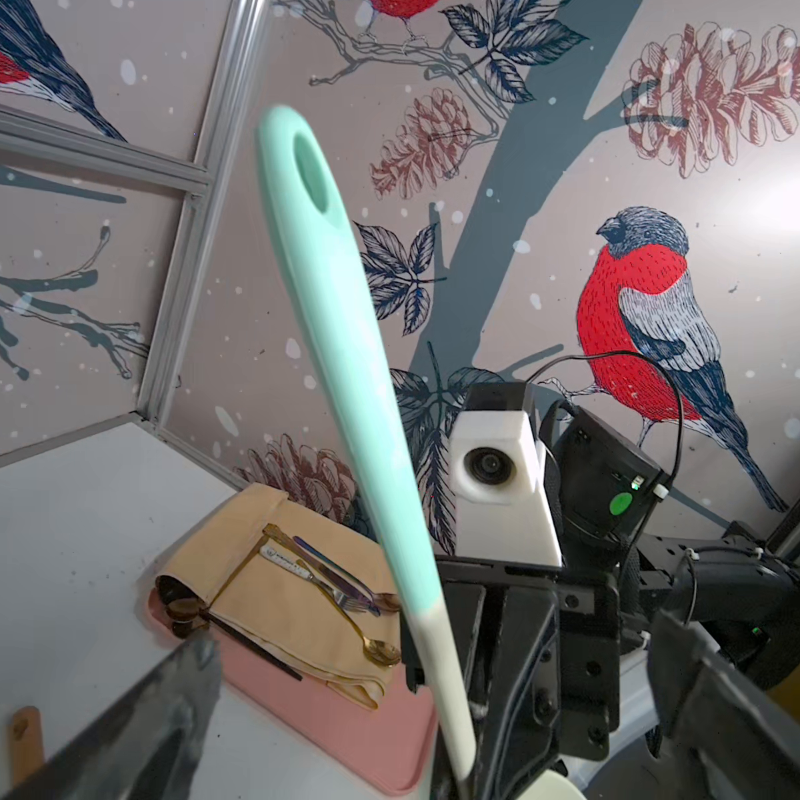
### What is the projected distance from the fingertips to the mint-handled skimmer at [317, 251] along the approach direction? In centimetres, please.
About 2.5 cm along the axis.

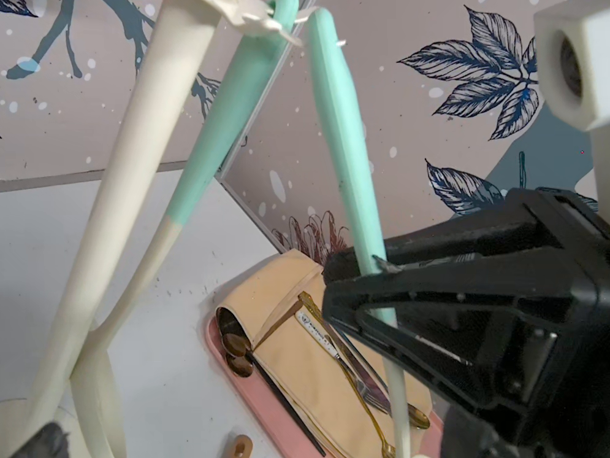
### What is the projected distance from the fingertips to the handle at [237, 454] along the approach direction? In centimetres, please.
About 21.8 cm along the axis.

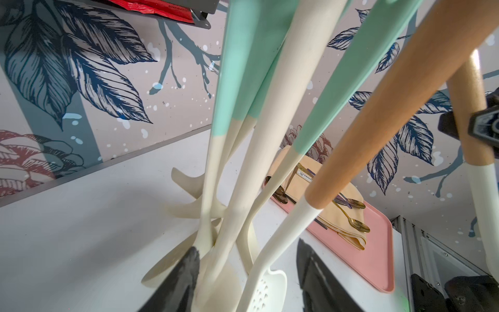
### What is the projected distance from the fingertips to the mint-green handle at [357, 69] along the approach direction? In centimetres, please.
About 4.1 cm along the axis.

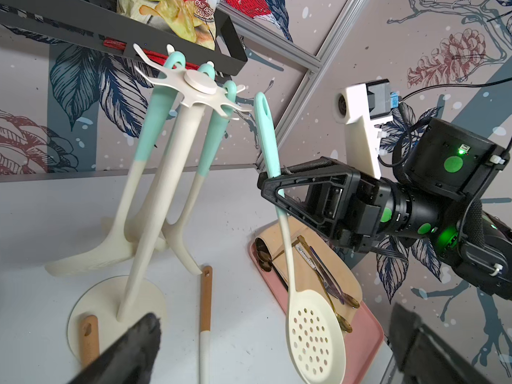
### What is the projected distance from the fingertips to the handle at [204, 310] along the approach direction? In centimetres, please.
About 25.2 cm along the axis.

